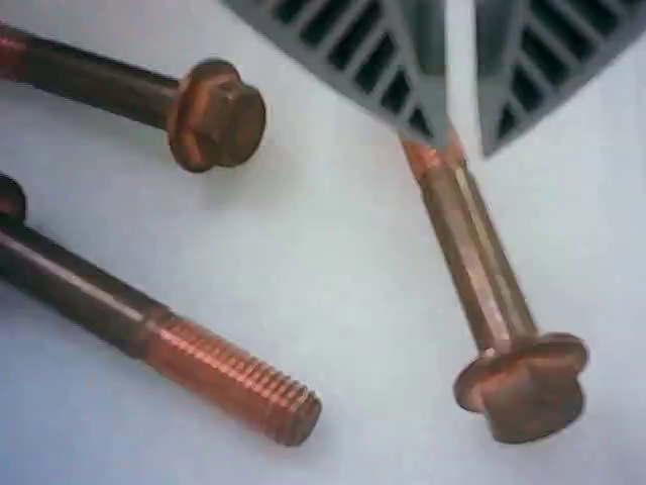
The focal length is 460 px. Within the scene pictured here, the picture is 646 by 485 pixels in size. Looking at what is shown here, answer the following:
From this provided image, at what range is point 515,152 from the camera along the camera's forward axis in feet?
0.514

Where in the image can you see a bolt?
(479, 273)
